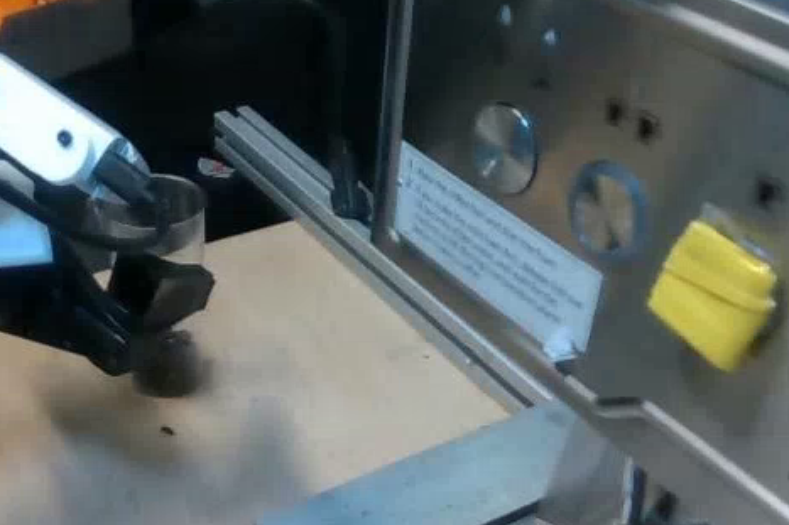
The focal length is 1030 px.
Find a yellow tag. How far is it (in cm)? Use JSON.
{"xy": [713, 294], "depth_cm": 17.5}
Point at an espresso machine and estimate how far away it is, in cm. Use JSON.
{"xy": [565, 167], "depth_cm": 20.2}
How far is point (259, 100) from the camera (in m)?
1.085
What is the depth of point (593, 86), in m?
0.190
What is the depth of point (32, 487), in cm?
51.5
